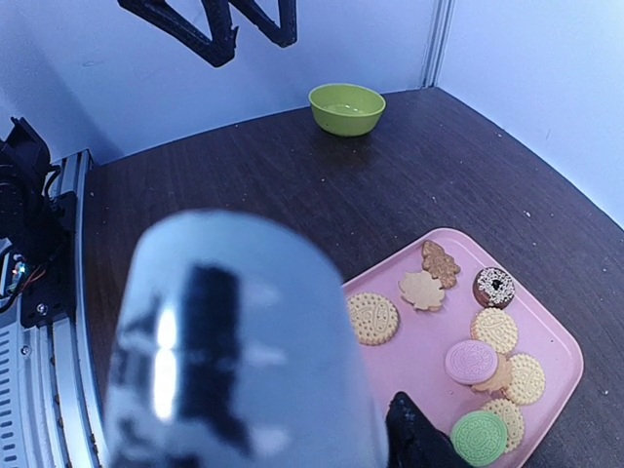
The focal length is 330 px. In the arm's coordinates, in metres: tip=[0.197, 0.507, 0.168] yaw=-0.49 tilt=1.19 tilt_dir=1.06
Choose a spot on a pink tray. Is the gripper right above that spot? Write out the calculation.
Pink tray: at (408, 365)
Going straight down, the gripper lands at: (313, 455)
Offset right in the picture ≈ 0.077 m
Offset up in the picture ≈ 0.070 m
Picture right, in the arm's axes = (cos(yaw), sin(yaw)) = (cos(-0.49), sin(-0.49)) = (0.882, -0.471)
Picture up, in the arm's axes = (-sin(yaw), cos(yaw)) = (0.471, 0.882)
Move = offset right × picture right + offset up × picture up = 0.077 × (0.882, -0.471) + 0.070 × (0.471, 0.882) = (0.101, 0.025) m
Goal = tip + move = (0.197, 0.507) + (0.101, 0.025) = (0.298, 0.532) m
Distance to move = √(0.101² + 0.025²) = 0.104 m
Lined up (within 0.02 m)? 0.104 ≥ 0.02, so no
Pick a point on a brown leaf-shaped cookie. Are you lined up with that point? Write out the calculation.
Brown leaf-shaped cookie: at (443, 267)
Going straight down, the gripper lands at: (313, 455)
Offset right in the picture ≈ 0.127 m
Offset up in the picture ≈ 0.162 m
Picture right, in the arm's axes = (cos(yaw), sin(yaw)) = (cos(-0.49), sin(-0.49)) = (0.882, -0.471)
Picture up, in the arm's axes = (-sin(yaw), cos(yaw)) = (0.471, 0.882)
Move = offset right × picture right + offset up × picture up = 0.127 × (0.882, -0.471) + 0.162 × (0.471, 0.882) = (0.188, 0.083) m
Goal = tip + move = (0.197, 0.507) + (0.188, 0.083) = (0.385, 0.590) m
Distance to move = √(0.188² + 0.083²) = 0.206 m
Lined up (within 0.02 m)? 0.206 ≥ 0.02, so no
